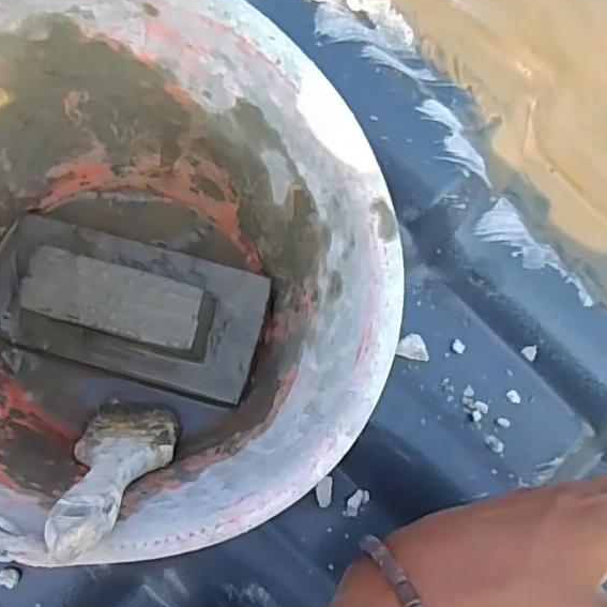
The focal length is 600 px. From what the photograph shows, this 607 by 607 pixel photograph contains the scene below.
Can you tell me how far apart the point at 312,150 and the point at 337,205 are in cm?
2.7

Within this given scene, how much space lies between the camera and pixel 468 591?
0.22 metres

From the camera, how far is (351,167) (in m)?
0.27

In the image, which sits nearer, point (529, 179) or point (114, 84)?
point (114, 84)

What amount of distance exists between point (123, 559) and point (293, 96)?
0.677 feet

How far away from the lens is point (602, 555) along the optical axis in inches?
9.21

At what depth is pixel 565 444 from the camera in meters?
0.49

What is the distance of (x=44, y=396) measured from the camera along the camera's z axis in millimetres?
353

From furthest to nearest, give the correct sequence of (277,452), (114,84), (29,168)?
(29,168), (114,84), (277,452)

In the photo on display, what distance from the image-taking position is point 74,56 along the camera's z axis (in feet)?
0.97

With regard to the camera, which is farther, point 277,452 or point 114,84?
point 114,84

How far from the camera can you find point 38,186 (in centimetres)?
36.2

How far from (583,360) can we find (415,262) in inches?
5.91

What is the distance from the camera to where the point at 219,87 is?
0.30m

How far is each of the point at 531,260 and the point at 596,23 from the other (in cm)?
17.3

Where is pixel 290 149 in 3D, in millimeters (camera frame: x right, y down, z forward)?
(-7, -70, 300)

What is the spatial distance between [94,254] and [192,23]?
0.15 metres

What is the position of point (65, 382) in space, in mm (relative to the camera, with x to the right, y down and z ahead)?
(-146, 50, 359)

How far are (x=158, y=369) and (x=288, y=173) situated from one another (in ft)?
0.45

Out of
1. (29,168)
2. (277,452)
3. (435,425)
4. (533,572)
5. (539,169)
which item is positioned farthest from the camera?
(539,169)

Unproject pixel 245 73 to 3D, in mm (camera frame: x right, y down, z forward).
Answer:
(-27, -99, 286)

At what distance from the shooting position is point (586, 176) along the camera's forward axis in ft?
1.69

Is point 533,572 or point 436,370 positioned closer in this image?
point 533,572
